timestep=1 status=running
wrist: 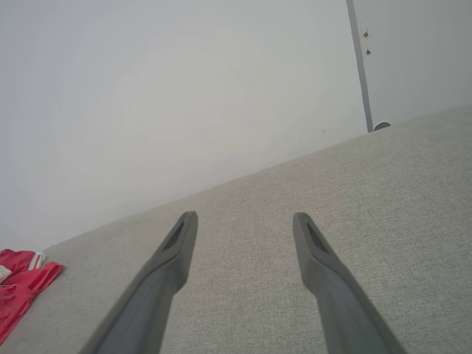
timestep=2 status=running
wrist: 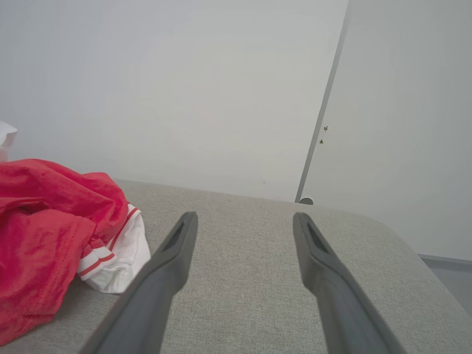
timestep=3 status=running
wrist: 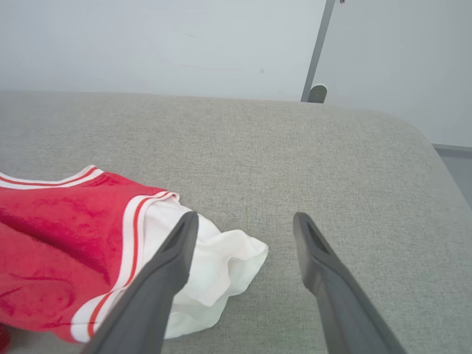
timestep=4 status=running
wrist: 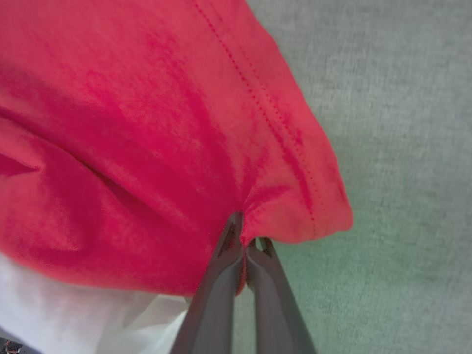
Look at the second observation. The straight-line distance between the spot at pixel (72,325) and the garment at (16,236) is 3.7 inches.
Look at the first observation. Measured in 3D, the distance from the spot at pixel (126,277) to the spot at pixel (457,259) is 14.0 inches.
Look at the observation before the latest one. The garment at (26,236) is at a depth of 7.0 inches.
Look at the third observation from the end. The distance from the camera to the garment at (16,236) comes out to 7.3 inches.
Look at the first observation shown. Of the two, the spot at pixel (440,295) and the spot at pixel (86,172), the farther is the spot at pixel (86,172).
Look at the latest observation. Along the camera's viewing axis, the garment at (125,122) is 4.0 inches out.
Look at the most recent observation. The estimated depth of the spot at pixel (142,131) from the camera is 4.0 inches.
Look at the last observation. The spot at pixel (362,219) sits 3.9 inches from the camera.
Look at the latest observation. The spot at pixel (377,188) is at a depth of 3.8 inches.
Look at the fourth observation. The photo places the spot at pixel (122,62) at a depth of 3.8 inches.
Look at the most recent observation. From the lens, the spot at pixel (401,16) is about 3.4 inches away.
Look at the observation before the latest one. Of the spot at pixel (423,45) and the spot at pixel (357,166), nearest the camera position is the spot at pixel (357,166).
